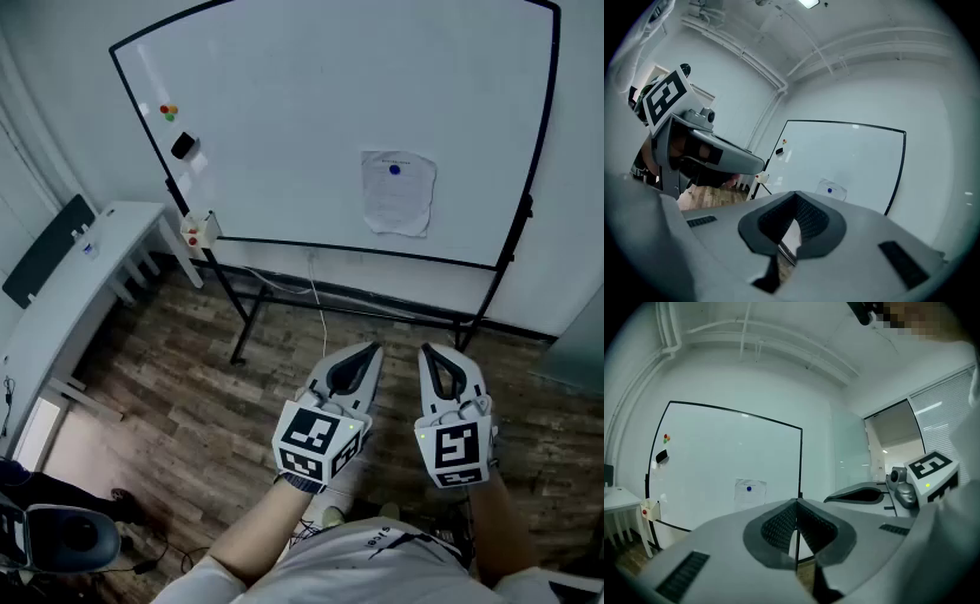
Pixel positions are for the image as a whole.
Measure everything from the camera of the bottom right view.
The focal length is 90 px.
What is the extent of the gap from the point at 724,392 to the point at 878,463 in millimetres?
2778

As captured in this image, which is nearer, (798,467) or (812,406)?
(798,467)

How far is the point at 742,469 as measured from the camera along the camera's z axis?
542 mm

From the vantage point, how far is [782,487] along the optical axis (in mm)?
642

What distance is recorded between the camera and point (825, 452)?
1.026 meters

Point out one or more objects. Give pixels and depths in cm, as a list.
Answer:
- paper [750, 492]: 54.0 cm

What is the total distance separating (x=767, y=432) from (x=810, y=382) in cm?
141.2

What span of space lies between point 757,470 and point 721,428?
361 mm

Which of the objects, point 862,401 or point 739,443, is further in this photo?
point 862,401

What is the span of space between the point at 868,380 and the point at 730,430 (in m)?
2.257

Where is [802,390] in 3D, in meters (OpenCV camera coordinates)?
(0.149, -0.966, 1.283)

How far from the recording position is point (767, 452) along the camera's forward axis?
63.2 cm

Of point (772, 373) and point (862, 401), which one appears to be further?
point (862, 401)

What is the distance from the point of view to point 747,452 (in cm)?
57.2

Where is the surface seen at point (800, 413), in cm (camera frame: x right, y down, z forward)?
(11.4, -53.3, 118.2)

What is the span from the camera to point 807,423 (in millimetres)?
1186

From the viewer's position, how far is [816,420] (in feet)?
4.131

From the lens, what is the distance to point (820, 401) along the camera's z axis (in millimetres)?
1382
